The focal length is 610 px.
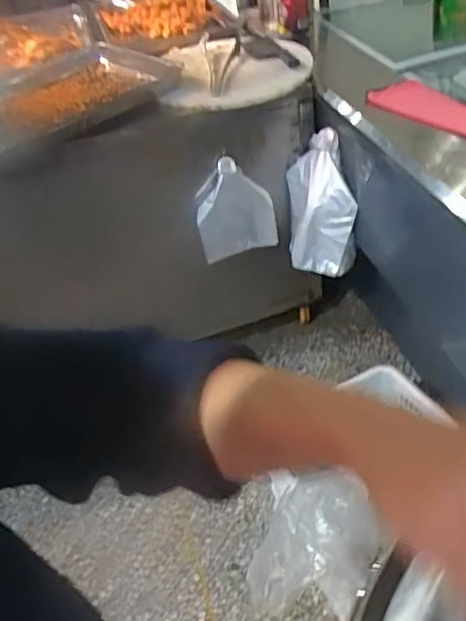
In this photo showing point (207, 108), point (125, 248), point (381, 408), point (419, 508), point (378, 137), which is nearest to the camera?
point (419, 508)

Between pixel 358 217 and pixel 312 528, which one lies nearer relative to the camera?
pixel 312 528

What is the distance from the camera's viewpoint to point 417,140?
122.2cm

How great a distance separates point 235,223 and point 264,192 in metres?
0.112

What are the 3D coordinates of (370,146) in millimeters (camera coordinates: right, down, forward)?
(294, -352, 1269)

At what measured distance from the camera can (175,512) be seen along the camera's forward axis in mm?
1596

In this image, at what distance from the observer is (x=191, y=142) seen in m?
1.465

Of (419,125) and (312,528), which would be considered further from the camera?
(419,125)

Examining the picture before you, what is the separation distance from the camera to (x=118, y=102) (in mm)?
1485

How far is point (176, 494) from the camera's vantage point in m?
1.643

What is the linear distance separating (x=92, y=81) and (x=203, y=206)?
0.475m

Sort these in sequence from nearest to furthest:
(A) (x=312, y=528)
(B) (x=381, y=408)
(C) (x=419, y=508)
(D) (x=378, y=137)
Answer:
(C) (x=419, y=508) → (B) (x=381, y=408) → (A) (x=312, y=528) → (D) (x=378, y=137)

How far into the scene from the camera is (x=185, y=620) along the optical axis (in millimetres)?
1384

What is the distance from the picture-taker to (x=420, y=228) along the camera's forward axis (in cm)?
137.6

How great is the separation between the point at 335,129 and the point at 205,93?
32.0cm

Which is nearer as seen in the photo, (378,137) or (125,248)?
(378,137)

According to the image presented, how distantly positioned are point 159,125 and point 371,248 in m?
0.609

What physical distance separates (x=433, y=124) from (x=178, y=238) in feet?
2.259

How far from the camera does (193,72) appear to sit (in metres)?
1.509

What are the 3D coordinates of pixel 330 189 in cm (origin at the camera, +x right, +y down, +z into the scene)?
(23.9, -29.8, 146.7)

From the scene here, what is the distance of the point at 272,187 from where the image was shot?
5.151ft

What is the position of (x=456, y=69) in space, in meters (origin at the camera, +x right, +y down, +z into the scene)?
(0.800, -0.863, 2.083)

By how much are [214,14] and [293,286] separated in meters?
0.995
